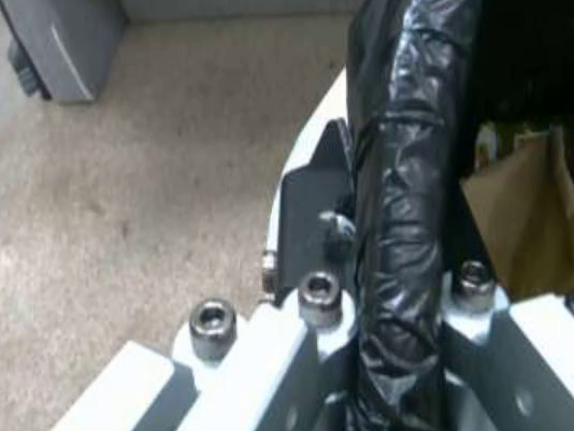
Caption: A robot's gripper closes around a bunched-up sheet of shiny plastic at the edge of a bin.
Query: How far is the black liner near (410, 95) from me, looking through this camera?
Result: I'd say 8.7 centimeters.
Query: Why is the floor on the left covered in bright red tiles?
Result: It isn't; the floor there is a plain beige or tan surface.
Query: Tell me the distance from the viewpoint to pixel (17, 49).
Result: Depth: 63.2 centimeters.
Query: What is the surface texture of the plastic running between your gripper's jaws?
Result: Shiny and wrinkled
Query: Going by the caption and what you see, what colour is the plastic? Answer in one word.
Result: Black
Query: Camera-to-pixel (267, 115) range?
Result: It's 56.7 centimeters away.
